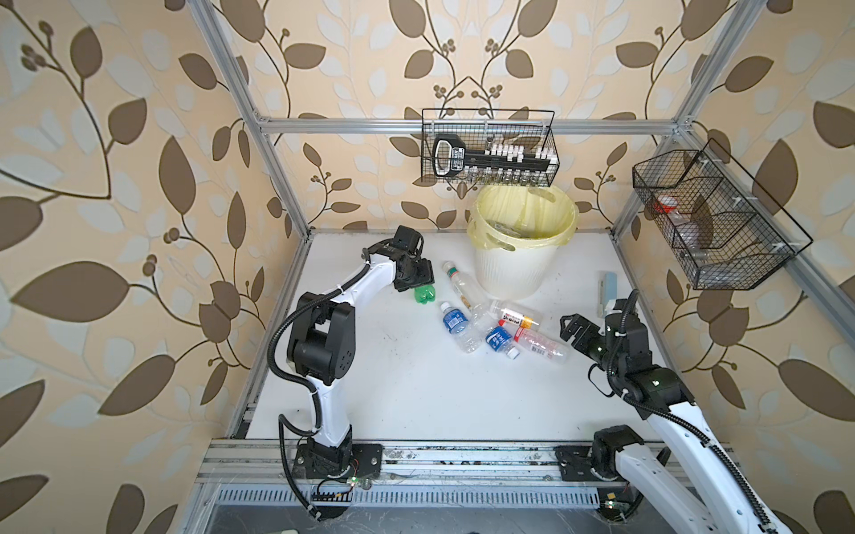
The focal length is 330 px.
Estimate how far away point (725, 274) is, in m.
0.648
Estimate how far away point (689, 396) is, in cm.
51.0
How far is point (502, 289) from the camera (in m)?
1.048
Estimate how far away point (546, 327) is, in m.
0.971
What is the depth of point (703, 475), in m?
0.449
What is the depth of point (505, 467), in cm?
75.1
